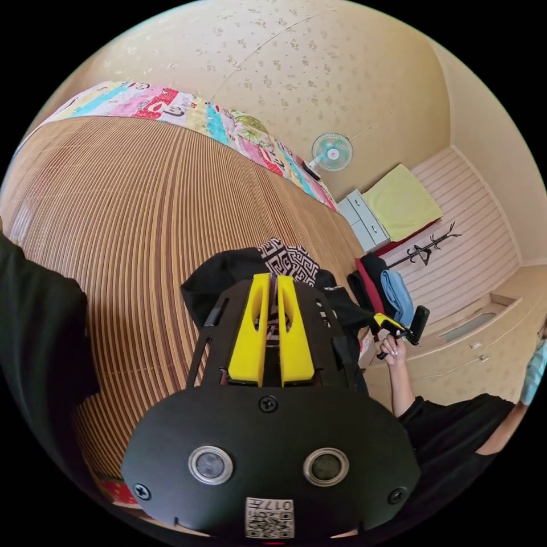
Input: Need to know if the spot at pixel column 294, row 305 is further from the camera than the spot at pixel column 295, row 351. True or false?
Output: True
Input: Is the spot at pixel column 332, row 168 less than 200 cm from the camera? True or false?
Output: True
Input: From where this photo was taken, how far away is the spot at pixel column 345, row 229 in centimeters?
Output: It's roughly 108.1 cm from the lens.
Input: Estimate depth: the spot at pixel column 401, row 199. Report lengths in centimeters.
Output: Close to 164.2 cm.
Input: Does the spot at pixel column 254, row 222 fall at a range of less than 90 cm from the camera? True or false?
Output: True
